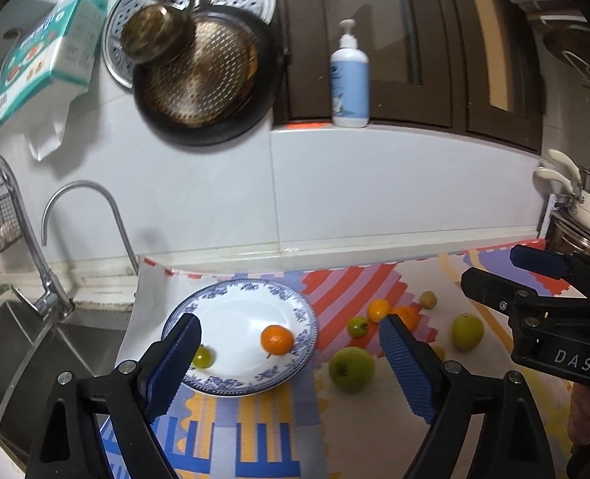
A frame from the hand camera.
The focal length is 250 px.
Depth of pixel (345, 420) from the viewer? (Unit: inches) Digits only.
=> 8.1
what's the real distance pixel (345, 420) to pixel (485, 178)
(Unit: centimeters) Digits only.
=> 50.6
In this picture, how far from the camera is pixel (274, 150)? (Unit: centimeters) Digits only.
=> 36.2
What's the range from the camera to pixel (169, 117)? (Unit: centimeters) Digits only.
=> 28.6
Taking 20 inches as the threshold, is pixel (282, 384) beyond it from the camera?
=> No.
